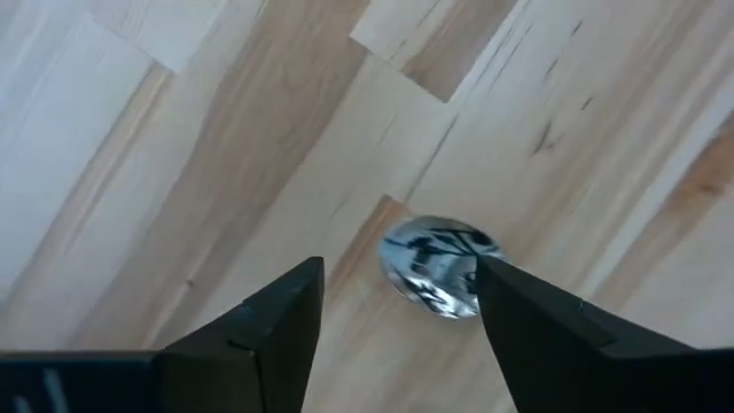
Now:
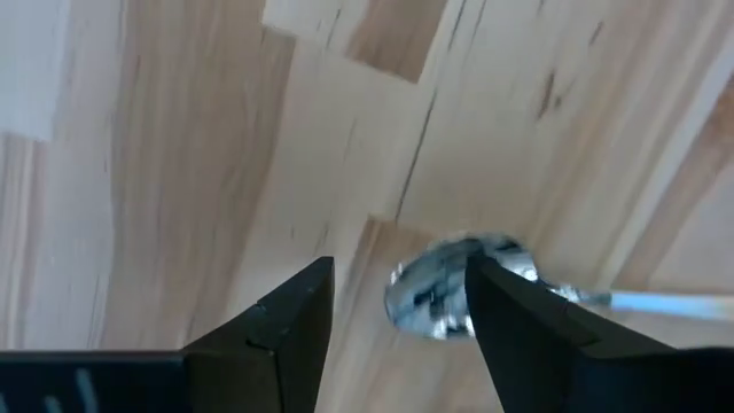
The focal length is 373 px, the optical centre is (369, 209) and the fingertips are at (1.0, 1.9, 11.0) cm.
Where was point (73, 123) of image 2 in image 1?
[200, 67]
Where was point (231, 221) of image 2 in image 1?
[276, 172]
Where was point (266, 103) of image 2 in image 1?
[334, 89]
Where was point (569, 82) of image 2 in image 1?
[560, 134]
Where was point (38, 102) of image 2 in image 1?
[184, 47]
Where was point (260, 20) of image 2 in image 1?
[349, 33]
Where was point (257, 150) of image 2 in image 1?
[316, 121]
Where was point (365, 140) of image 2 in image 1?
[396, 137]
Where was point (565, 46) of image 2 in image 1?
[562, 107]
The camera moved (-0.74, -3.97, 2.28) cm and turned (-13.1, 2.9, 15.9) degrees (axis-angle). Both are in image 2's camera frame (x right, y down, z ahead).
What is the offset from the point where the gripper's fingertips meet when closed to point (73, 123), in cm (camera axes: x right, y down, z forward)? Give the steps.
In image 1: (200, 67)
Lens distortion: small
Corrected for the turn = (200, 67) rotated by (13.1, -2.9, -15.9) degrees = (106, 19)
Parallax in y = 19 - 123 = -104 px
Pixels from centre = 19 - 209 = -190 px
Depth = (focal length * move down - pixels from centre * move ahead) / parallax = (373 * (-3.97) - (-190) * 2.28) / (-104) = (-1480.81 - (-433.2)) / (-104) = -1047.61 / (-104) = 10.1 cm
Right of the camera = (x - centre x) * depth / focal length = (73 - 369) * 10.1 / 373 = -8.0 cm
Down from the camera = (y - centre y) * depth / focal length = (123 - 209) * 10.1 / 373 = -2.3 cm
From the fingertips = (right, down, depth) - fingertips = (-8.0, -2.3, 10.1) - (1.0, 1.9, 11.0) = (-9.0, -4.2, -0.9) cm
Would the fingertips close on that exact spot? no
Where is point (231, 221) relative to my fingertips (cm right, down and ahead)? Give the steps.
In image 1: (276, 172)
Lens distortion: small
Corrected for the turn = (276, 172) rotated by (13.1, -2.9, -15.9) degrees = (232, 114)
Parallax in y = 114 - 221 = -107 px
Pixels from centre = 114 - 209 = -95 px
Depth = (focal length * move down - pixels from centre * move ahead) / parallax = (373 * (-3.97) - (-95) * 2.28) / (-107) = (-1480.81 - (-216.6)) / (-107) = -1264.21 / (-107) = 11.8 cm
Right of the camera = (x - centre x) * depth / focal length = (231 - 369) * 11.8 / 373 = -4.4 cm
Down from the camera = (y - centre y) * depth / focal length = (221 - 209) * 11.8 / 373 = 0.4 cm
From the fingertips = (right, down, depth) - fingertips = (-4.4, 0.4, 11.8) - (1.0, 1.9, 11.0) = (-5.4, -1.5, 0.8) cm
Would the fingertips close on that exact spot? no
